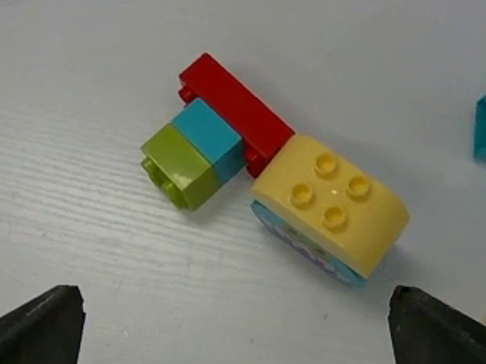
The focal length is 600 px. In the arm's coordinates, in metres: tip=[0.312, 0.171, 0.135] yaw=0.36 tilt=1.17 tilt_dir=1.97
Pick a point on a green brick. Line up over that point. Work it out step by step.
Green brick: pixel (174, 166)
Going straight down, the gripper lands at: (264, 352)
Offset right in the picture ≈ -0.039 m
Offset up in the picture ≈ 0.082 m
Picture right, in the arm's axes = (cos(yaw), sin(yaw)) = (cos(0.36), sin(0.36)) = (0.936, 0.352)
Picture up, in the arm's axes = (-sin(yaw), cos(yaw)) = (-0.352, 0.936)
Move = offset right × picture right + offset up × picture up = -0.039 × (0.936, 0.352) + 0.082 × (-0.352, 0.936) = (-0.065, 0.063) m
New position = tip + move = (0.312, 0.171) + (-0.065, 0.063) = (0.247, 0.234) m
Distance to move = √((-0.065)² + 0.063²) = 0.091 m
Already lined up (within 0.02 m)? 0.091 ≥ 0.02, so no
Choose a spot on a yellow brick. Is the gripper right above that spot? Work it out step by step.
Yellow brick: pixel (326, 199)
Going straight down, the gripper lands at: (264, 352)
Offset right in the picture ≈ 0.029 m
Offset up in the picture ≈ 0.053 m
Picture right, in the arm's axes = (cos(yaw), sin(yaw)) = (cos(0.36), sin(0.36)) = (0.936, 0.352)
Picture up, in the arm's axes = (-sin(yaw), cos(yaw)) = (-0.352, 0.936)
Move = offset right × picture right + offset up × picture up = 0.029 × (0.936, 0.352) + 0.053 × (-0.352, 0.936) = (0.008, 0.060) m
New position = tip + move = (0.312, 0.171) + (0.008, 0.060) = (0.320, 0.231) m
Distance to move = √(0.008² + 0.060²) = 0.061 m
Lined up (within 0.02 m)? 0.061 ≥ 0.02, so no
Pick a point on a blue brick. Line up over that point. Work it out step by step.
Blue brick: pixel (199, 123)
Going straight down, the gripper lands at: (264, 352)
Offset right in the picture ≈ -0.028 m
Offset up in the picture ≈ 0.102 m
Picture right, in the arm's axes = (cos(yaw), sin(yaw)) = (cos(0.36), sin(0.36)) = (0.936, 0.352)
Picture up, in the arm's axes = (-sin(yaw), cos(yaw)) = (-0.352, 0.936)
Move = offset right × picture right + offset up × picture up = -0.028 × (0.936, 0.352) + 0.102 × (-0.352, 0.936) = (-0.062, 0.086) m
New position = tip + move = (0.312, 0.171) + (-0.062, 0.086) = (0.250, 0.257) m
Distance to move = √((-0.062)² + 0.086²) = 0.106 m
Already lined up (within 0.02 m)? 0.106 ≥ 0.02, so no
